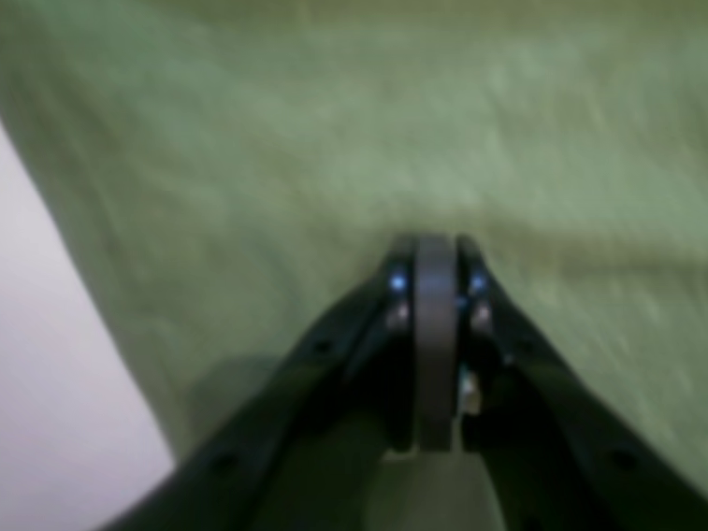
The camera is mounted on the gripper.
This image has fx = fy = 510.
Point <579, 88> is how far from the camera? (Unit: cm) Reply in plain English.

The depth of point <579, 88> is 13.1 cm.

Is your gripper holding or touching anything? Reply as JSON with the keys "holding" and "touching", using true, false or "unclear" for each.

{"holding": "unclear", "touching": "unclear"}

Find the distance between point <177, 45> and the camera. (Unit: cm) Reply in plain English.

From the lens, point <177, 45> is about 14.4 cm away.

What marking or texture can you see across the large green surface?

It has soft, blurry creases and darker bands, like wrinkled cloth.

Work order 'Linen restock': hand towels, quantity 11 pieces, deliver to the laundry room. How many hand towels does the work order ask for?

11 pieces

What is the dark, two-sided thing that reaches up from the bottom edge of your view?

It looks like my own gripper, with its fingers close together.

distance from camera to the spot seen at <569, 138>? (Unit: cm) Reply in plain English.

The picture puts the spot seen at <569, 138> at a depth of 13.1 cm.

